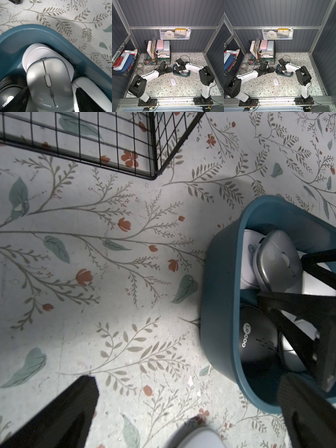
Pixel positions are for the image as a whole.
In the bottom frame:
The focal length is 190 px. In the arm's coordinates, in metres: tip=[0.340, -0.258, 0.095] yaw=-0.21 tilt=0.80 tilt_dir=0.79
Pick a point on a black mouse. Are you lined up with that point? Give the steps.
Black mouse: pixel (259, 340)
Where the gripper would land, going straight down: (139, 354)
Offset right in the image ≈ 0.108 m
Offset up in the image ≈ 0.007 m
Image right, in the arm's axes = (cos(yaw), sin(yaw)) = (cos(-0.21), sin(-0.21)) = (0.978, -0.208)
Image up, in the arm's axes = (-sin(yaw), cos(yaw)) = (0.208, 0.978)
Move = offset right * image right + offset up * image up = 0.108 * (0.978, -0.208) + 0.007 * (0.208, 0.978) = (0.107, -0.016) m
New position = tip + move = (0.340, -0.258) + (0.107, -0.016) = (0.447, -0.274) m
Distance to move = sqrt(0.107^2 + (-0.016)^2) = 0.108 m
Lined up (within 0.02 m)? 0.108 >= 0.02, so no
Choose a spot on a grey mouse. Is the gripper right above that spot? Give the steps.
Grey mouse: pixel (278, 257)
Where the gripper would land, going straight down: (139, 354)
Offset right in the image ≈ 0.126 m
Offset up in the image ≈ 0.083 m
Image right, in the arm's axes = (cos(yaw), sin(yaw)) = (cos(-0.21), sin(-0.21)) = (0.978, -0.208)
Image up, in the arm's axes = (-sin(yaw), cos(yaw)) = (0.208, 0.978)
Move = offset right * image right + offset up * image up = 0.126 * (0.978, -0.208) + 0.083 * (0.208, 0.978) = (0.140, 0.055) m
New position = tip + move = (0.340, -0.258) + (0.140, 0.055) = (0.480, -0.203) m
Distance to move = sqrt(0.140^2 + 0.055^2) = 0.150 m
Lined up (within 0.02 m)? 0.150 >= 0.02, so no
